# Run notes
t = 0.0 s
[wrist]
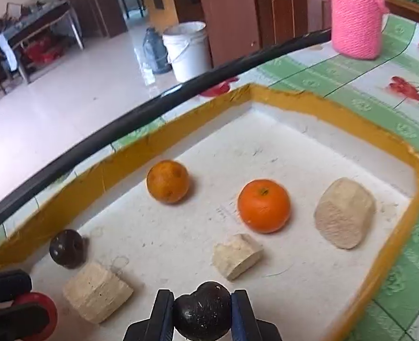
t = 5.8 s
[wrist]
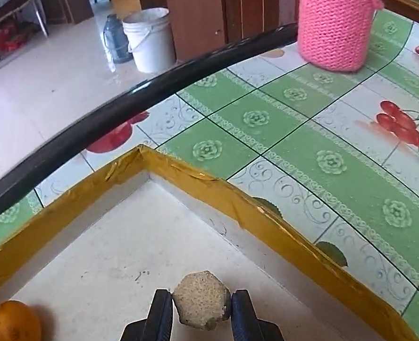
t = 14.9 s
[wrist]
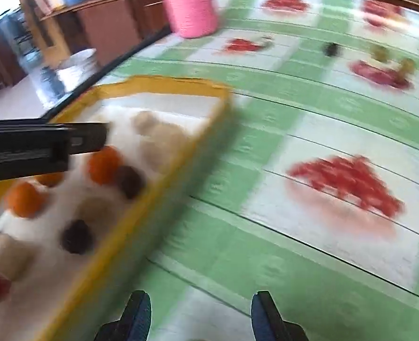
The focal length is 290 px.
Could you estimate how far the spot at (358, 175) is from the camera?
The camera is separated from the spot at (358, 175) by 8.4 inches.
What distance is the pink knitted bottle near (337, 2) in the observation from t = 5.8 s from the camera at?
The z-distance from the camera to the pink knitted bottle near (337, 2) in the observation from t = 5.8 s is 8.4 inches.
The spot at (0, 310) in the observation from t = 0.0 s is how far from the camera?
The spot at (0, 310) in the observation from t = 0.0 s sits 3.9 inches from the camera.
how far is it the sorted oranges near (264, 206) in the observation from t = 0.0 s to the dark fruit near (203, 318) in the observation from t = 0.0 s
The vector from the sorted oranges near (264, 206) in the observation from t = 0.0 s to the dark fruit near (203, 318) in the observation from t = 0.0 s has a length of 3.5 inches.
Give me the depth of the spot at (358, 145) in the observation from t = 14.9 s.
The spot at (358, 145) in the observation from t = 14.9 s sits 9.2 inches from the camera.
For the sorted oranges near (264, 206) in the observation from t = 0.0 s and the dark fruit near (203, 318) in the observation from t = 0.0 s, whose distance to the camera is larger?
When the sorted oranges near (264, 206) in the observation from t = 0.0 s and the dark fruit near (203, 318) in the observation from t = 0.0 s are compared by camera distance, the farther is the sorted oranges.
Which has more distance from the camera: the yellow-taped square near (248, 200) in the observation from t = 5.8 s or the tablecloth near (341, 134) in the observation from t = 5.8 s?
Of the tablecloth near (341, 134) in the observation from t = 5.8 s and the yellow-taped square near (248, 200) in the observation from t = 5.8 s, the one farther from the camera is the tablecloth.
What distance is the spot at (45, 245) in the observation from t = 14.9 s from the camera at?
Relative to the camera, the spot at (45, 245) in the observation from t = 14.9 s sits at a depth of 8.4 inches.
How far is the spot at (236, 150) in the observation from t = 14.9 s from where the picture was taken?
Along the camera's viewing axis, the spot at (236, 150) in the observation from t = 14.9 s is 9.9 inches out.
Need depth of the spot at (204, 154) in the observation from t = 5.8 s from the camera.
The camera is separated from the spot at (204, 154) in the observation from t = 5.8 s by 8.0 inches.
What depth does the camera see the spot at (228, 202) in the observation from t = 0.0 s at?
Relative to the camera, the spot at (228, 202) in the observation from t = 0.0 s sits at a depth of 8.4 inches.
